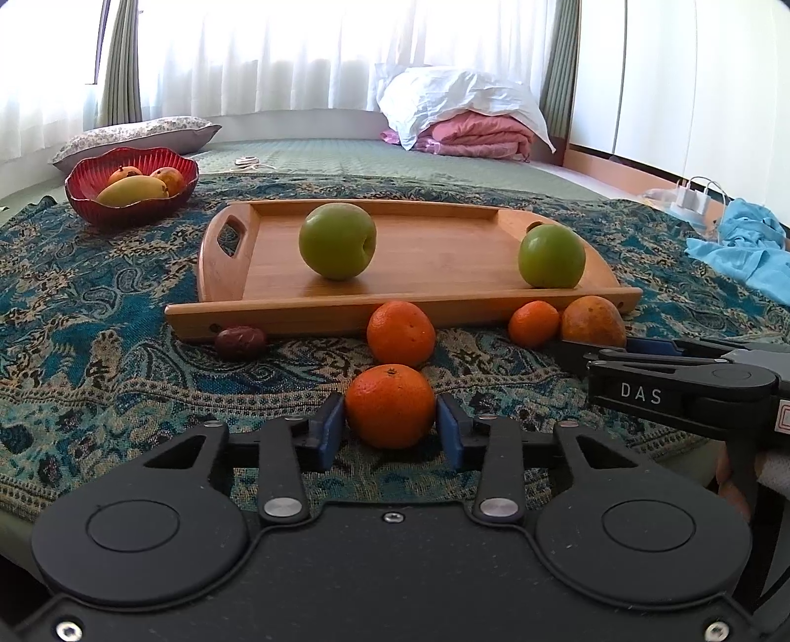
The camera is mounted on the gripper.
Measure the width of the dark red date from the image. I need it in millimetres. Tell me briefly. Edge to edge, the dark red date spans 19 mm.
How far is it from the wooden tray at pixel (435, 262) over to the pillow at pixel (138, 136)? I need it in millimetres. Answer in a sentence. The direct distance between the wooden tray and the pillow works out to 1278 mm.
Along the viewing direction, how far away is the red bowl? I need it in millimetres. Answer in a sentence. The camera sees the red bowl at a depth of 380 mm.
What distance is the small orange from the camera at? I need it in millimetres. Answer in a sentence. From the lens, the small orange is about 139 mm away.
